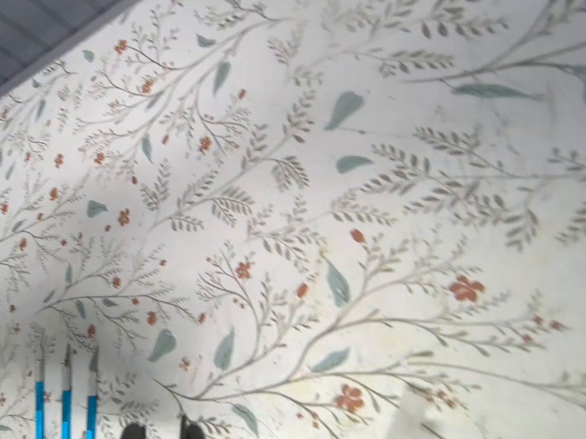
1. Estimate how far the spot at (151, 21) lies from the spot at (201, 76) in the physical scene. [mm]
108 mm
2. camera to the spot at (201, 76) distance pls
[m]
0.370 m
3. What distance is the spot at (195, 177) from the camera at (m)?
0.348 m
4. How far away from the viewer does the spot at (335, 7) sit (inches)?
13.2 in
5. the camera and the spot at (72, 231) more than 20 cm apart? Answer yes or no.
yes
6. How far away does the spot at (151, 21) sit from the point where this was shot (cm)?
41.0 cm
